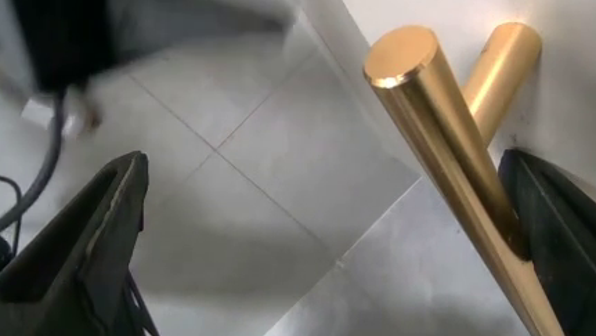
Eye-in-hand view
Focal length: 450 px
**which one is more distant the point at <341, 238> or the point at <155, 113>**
The point at <341, 238>

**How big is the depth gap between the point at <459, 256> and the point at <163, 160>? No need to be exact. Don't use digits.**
One hundred twenty-two millimetres

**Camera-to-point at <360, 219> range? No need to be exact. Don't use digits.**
Eight hundred forty-seven millimetres

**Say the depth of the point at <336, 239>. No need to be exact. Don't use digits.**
Eight hundred fifty-seven millimetres

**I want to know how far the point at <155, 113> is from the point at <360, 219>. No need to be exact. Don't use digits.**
Four hundred twenty-nine millimetres

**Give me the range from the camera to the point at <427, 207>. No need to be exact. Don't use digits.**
Eight hundred thirty-four millimetres

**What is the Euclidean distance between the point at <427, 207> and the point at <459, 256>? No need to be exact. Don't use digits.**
One hundred thirteen millimetres

